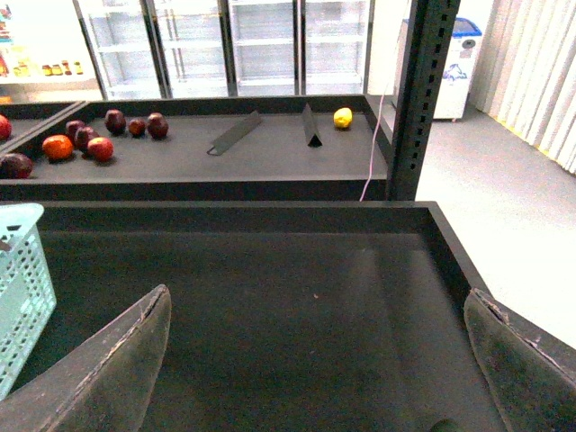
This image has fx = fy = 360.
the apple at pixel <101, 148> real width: 7.6 centimeters.
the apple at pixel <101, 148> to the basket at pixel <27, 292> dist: 73.3 centimeters.
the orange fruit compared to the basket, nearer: The basket.
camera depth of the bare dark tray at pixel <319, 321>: 60.6 centimeters.
